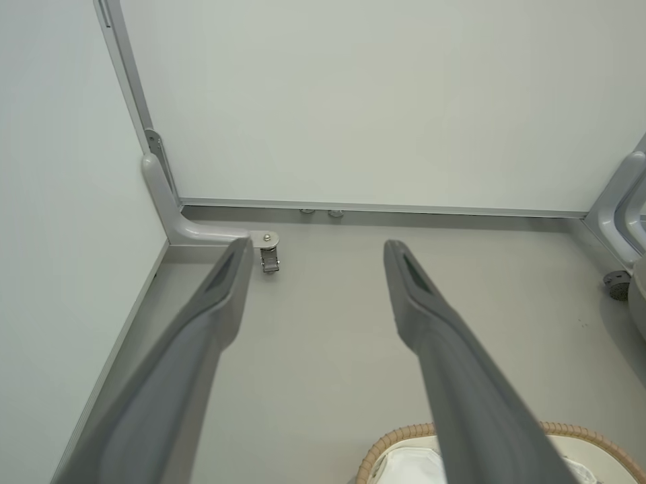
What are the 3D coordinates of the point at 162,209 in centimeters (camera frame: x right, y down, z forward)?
(-30.7, -6.3, 61.6)

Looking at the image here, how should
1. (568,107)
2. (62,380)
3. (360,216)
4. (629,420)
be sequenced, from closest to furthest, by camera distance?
(62,380)
(629,420)
(568,107)
(360,216)

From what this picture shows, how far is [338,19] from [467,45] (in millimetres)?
225

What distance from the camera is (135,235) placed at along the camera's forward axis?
0.536m

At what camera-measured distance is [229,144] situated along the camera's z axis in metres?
0.684

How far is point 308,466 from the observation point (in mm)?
444

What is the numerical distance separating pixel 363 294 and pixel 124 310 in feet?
1.451

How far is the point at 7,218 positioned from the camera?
0.953ft

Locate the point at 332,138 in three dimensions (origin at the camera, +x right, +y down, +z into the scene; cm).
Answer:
(1.9, -21.2, 67.8)

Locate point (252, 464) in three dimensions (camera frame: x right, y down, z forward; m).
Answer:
(-0.100, 0.318, 0.442)

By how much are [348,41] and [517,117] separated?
0.360m

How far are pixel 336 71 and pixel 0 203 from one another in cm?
52.5

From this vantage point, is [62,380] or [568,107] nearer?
[62,380]

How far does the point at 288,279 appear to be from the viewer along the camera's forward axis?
2.334 ft

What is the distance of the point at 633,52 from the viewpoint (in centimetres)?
57.4

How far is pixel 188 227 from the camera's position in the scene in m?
0.658

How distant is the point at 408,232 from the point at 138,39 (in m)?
0.693

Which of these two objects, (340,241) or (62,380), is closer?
(62,380)

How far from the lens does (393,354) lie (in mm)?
584

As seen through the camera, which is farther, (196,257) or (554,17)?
(196,257)

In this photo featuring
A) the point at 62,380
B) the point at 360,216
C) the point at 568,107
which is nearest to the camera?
the point at 62,380

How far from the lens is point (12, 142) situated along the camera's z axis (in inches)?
11.69

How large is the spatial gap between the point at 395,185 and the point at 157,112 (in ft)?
1.711
